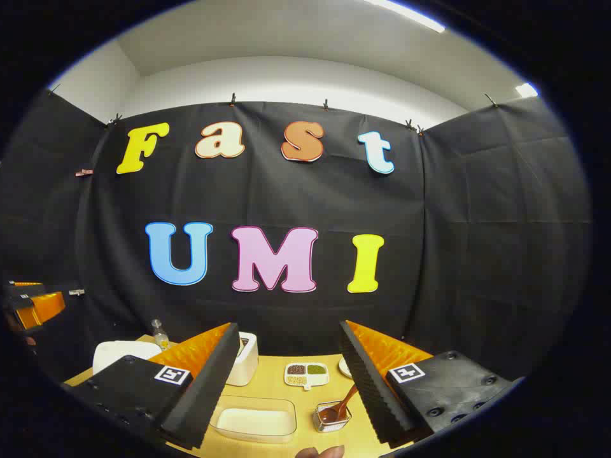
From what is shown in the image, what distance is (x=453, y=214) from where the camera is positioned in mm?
798

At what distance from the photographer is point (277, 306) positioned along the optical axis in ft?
2.69

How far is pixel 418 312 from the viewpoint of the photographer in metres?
0.87

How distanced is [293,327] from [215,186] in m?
0.79

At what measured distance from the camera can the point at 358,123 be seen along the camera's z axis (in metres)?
0.95

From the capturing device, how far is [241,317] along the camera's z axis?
2.595ft

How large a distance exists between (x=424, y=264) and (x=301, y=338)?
74.1 cm

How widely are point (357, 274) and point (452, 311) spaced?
21.20 inches

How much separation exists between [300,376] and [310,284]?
0.44 m

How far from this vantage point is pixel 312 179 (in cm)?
87.3

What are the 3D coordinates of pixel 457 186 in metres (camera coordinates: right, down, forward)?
(0.760, -0.241, 0.780)

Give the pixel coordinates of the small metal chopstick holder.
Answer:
(332, 416)

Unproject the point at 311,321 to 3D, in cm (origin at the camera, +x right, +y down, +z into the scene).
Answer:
(3.5, 47.2, 83.3)

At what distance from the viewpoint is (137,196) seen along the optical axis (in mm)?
677

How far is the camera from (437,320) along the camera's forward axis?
745 millimetres

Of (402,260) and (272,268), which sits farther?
(402,260)

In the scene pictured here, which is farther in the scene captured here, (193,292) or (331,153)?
(331,153)

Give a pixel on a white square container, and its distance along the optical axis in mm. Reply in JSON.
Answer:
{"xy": [244, 359], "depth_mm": 484}

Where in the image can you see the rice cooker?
(123,353)
